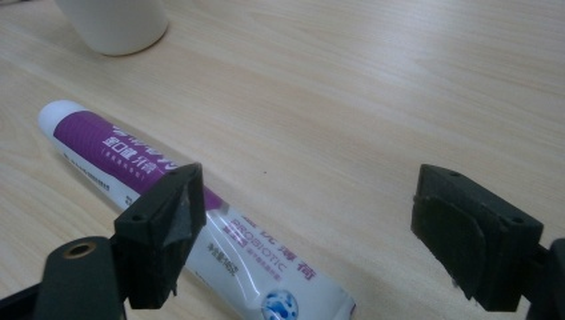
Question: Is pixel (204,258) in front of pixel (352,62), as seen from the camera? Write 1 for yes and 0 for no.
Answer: 1

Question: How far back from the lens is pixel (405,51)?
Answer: about 217 mm

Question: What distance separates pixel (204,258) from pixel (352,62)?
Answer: about 170 mm

